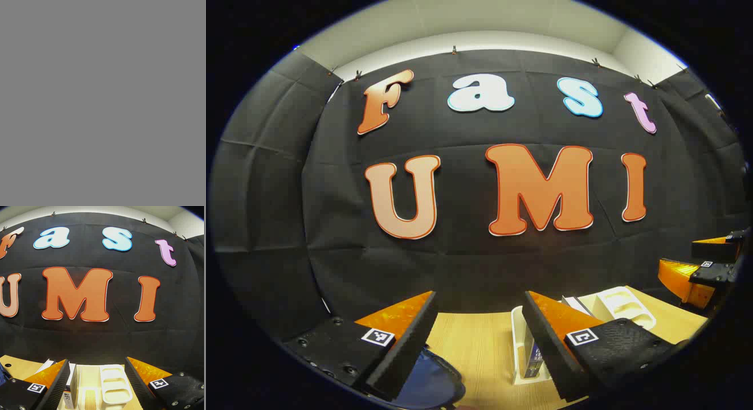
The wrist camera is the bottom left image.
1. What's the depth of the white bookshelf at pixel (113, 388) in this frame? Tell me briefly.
Measured from the camera, the white bookshelf at pixel (113, 388) is 0.278 metres away.
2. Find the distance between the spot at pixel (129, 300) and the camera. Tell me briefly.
From where the picture was taken, the spot at pixel (129, 300) is about 0.569 metres away.
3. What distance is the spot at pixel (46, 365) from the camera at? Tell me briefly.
From the lens, the spot at pixel (46, 365) is about 0.305 metres away.
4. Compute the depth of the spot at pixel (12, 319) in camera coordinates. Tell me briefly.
The z-distance from the camera to the spot at pixel (12, 319) is 0.498 metres.
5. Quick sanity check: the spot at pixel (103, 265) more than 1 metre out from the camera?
nope
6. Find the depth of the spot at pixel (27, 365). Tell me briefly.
The distance between the lens and the spot at pixel (27, 365) is 0.512 metres.
